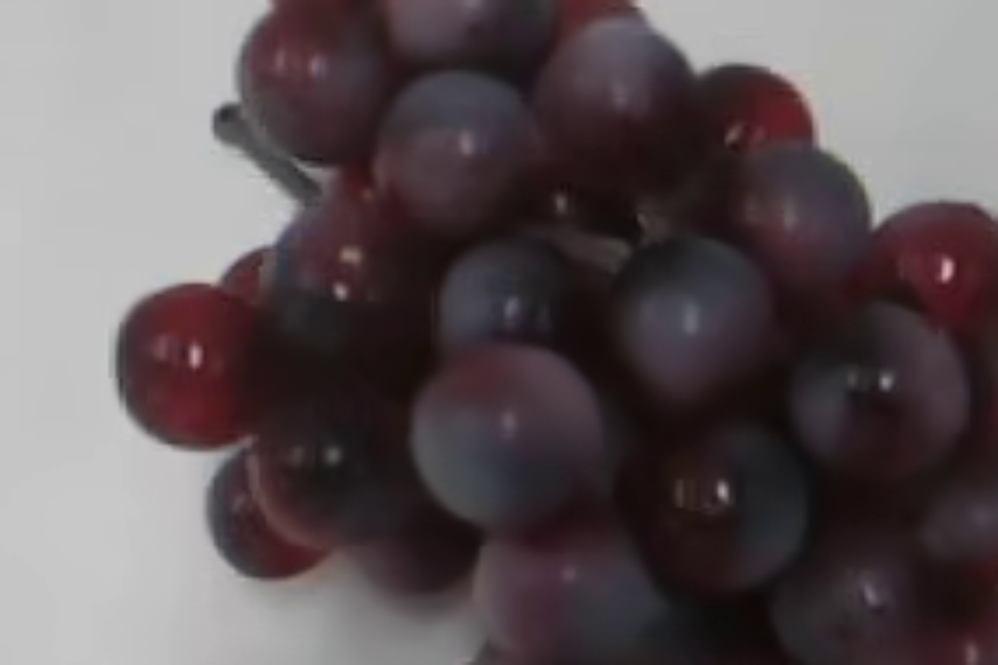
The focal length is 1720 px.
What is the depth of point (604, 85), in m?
0.21
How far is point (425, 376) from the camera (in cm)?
20.7
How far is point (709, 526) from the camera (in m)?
0.19
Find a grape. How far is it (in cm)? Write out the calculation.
Position in the image: (877, 393)
Opposite edges: (810, 453), (951, 345)
Size in the image = √((951 - 810)² + (453 - 345)²) = 178 px
Real size ≈ 2.1 cm
Depth = focal length · real size / size in the image = 1720 · 2.1 / 178 = 20.3 cm
